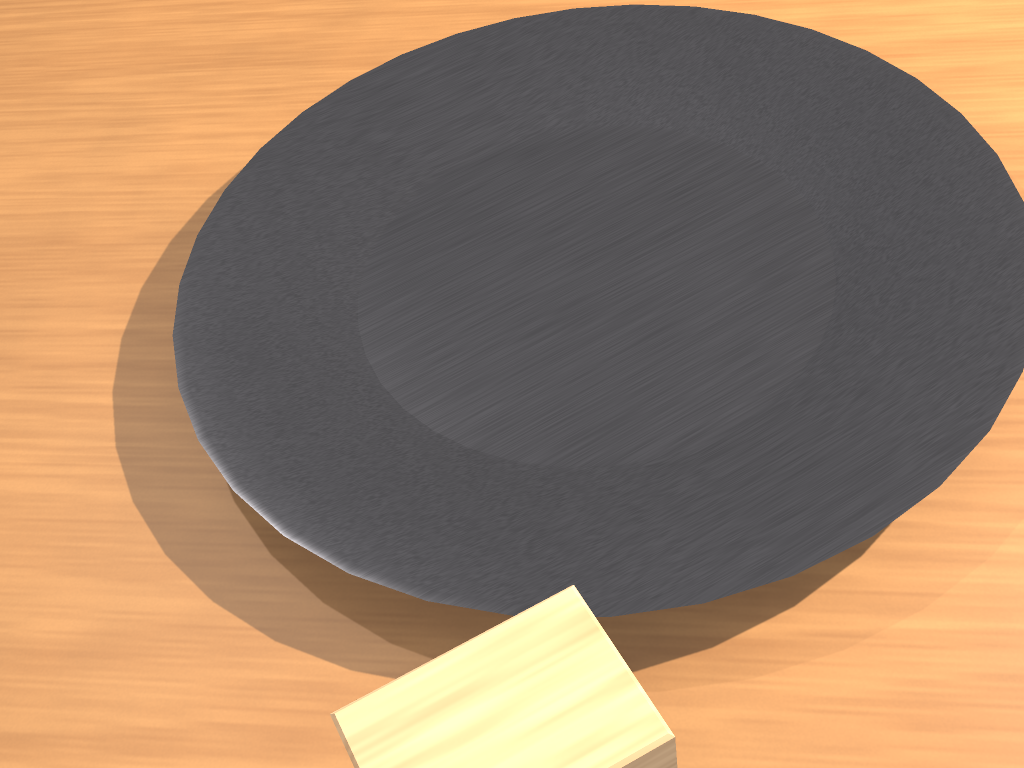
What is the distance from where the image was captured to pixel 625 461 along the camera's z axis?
343 mm

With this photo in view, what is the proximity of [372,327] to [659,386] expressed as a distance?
0.310 feet

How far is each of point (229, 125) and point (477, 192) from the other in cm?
11.6

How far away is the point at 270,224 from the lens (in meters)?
0.41

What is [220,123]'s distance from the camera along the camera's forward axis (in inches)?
18.91

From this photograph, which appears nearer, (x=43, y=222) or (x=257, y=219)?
(x=257, y=219)

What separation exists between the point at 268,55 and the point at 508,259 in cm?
17.2

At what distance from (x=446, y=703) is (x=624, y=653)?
8.1cm

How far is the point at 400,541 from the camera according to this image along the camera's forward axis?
1.058 ft

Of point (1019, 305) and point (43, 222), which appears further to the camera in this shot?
point (43, 222)

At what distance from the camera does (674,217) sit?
1.330ft

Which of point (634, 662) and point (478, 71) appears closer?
point (634, 662)

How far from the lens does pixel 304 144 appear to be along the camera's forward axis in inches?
17.26

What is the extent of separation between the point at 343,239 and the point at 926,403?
0.20 meters

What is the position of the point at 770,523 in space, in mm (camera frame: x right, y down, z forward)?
(66, 35, 312)

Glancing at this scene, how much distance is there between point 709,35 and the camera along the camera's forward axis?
1.476ft

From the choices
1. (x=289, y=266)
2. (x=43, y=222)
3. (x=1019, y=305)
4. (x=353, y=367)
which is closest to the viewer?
(x=1019, y=305)

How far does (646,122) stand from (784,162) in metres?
0.05

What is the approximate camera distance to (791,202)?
0.40m

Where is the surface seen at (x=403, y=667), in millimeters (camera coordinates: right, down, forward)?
(-28, 73, 315)

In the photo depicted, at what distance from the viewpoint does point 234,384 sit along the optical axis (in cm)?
36.7

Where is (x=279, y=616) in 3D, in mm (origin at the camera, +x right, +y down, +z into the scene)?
(-62, 62, 330)

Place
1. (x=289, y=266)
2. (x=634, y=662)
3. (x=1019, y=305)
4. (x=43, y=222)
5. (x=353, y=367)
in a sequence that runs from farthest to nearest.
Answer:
(x=43, y=222) > (x=289, y=266) > (x=353, y=367) > (x=1019, y=305) > (x=634, y=662)
